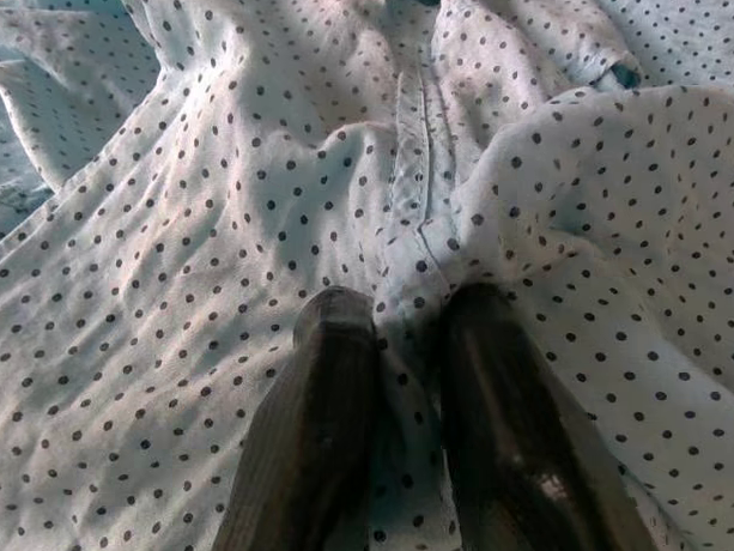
(1) Is the gap between the camera and point (26, 453) smaller than 7.7 centimetres?
Solution: Nope.
(2) Looking at this photo, what's the depth of point (426, 355) in cm? No need to be exact. Just the number.
Solution: 8
(3) Determine the distance from point (26, 453) to point (156, 355). I need it in cm. No need to be exact. Just the number.
Solution: 3
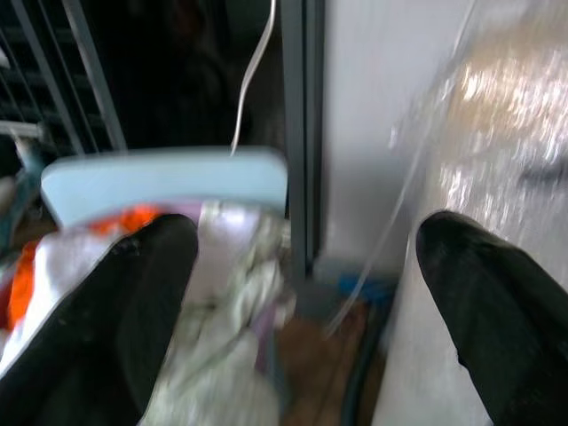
(4) Is the gap between the camera and point (351, 367) smaller than 200 centimetres?
Solution: Yep.
(5) Looking at this photo, what's the depth of point (268, 411) in cm? No need to be exact. Just the number.
Solution: 35
(6) Determine the distance from point (310, 59) to point (44, 43). I need it in cm. No need to be exact. Just the number.
Solution: 80
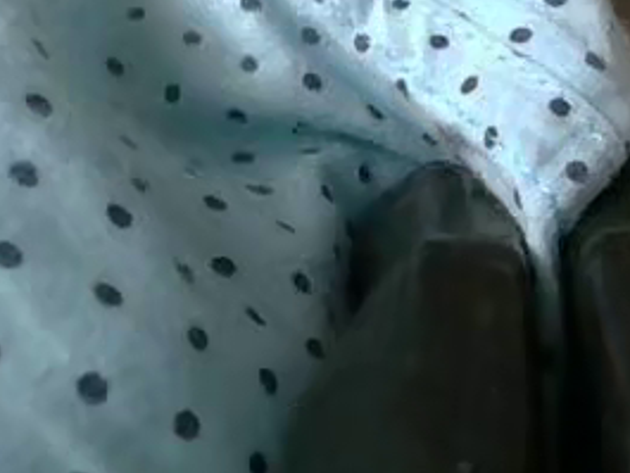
(7) Is the gap between the camera and point (578, 272) smaller than 9 centimetres?
Solution: Yep.
(8) Looking at this photo, what's the depth of point (559, 55) in cm? No need to be exact. Just the number.
Solution: 8
(9) Determine the distance from point (148, 440) to point (29, 60). I need it in cm. No need to be exact. Just the number.
Solution: 3
